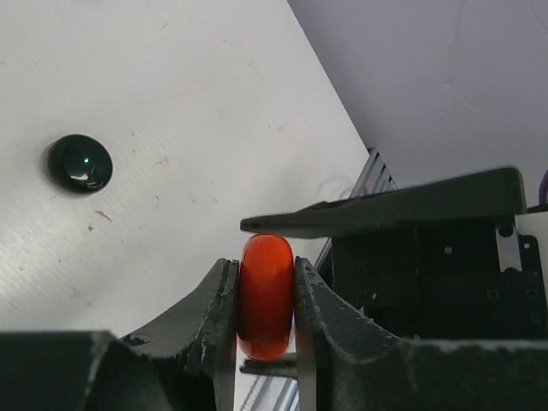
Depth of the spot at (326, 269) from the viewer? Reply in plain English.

From where the picture was taken, the spot at (326, 269) is about 54.5 cm away.

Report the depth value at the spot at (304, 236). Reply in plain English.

In camera coordinates, the spot at (304, 236) has a depth of 19.5 cm.

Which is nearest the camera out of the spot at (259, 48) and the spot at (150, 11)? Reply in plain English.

For the spot at (259, 48) versus the spot at (150, 11), closer to the camera is the spot at (150, 11).

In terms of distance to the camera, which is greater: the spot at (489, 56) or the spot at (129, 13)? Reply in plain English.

Of the spot at (489, 56) and the spot at (129, 13), the camera is farther from the spot at (489, 56).

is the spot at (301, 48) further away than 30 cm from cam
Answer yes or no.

Yes

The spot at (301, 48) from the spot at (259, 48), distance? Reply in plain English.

In the real scene, the spot at (301, 48) and the spot at (259, 48) are separated by 11.5 cm, point to point.

